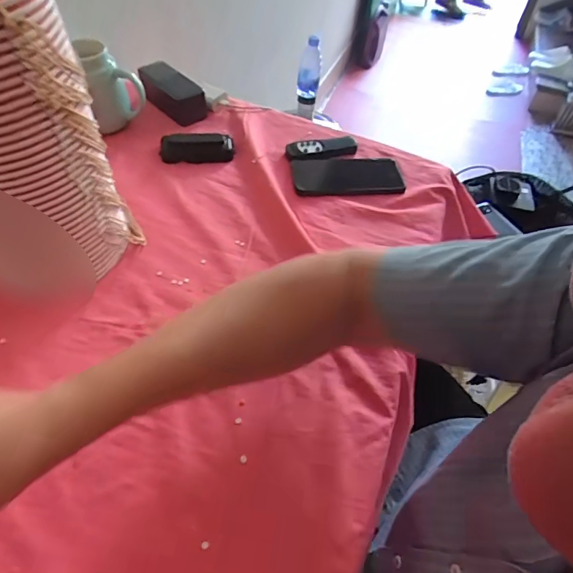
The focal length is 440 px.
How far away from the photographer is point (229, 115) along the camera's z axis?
2.403ft

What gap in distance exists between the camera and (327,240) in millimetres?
578

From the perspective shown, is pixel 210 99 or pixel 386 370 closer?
pixel 386 370

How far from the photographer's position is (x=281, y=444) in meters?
0.405

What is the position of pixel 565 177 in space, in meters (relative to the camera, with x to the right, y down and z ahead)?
(1.370, -0.533, 2.146)

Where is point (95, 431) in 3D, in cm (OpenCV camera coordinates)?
(-12.5, 9.5, 28.6)

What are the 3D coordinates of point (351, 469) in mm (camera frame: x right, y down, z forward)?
(59, 166, 395)

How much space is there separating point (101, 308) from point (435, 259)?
0.355m

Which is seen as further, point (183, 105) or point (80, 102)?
point (183, 105)

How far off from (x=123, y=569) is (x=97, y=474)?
7.8 cm

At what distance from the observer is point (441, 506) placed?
369mm

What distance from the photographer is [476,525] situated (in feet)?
1.041

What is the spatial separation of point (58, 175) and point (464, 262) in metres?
0.357

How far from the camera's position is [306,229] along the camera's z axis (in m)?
0.582

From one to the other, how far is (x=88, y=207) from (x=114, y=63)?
0.326 metres

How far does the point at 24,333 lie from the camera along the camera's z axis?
0.454m

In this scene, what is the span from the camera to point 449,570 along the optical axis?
1.089 ft

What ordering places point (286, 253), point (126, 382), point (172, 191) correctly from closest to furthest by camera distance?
1. point (126, 382)
2. point (286, 253)
3. point (172, 191)

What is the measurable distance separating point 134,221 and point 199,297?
145mm

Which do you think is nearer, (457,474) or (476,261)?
(476,261)

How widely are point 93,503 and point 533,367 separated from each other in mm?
355

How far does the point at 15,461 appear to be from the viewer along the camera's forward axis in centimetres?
25.9

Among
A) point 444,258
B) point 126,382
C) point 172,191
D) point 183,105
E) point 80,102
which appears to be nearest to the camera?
point 126,382
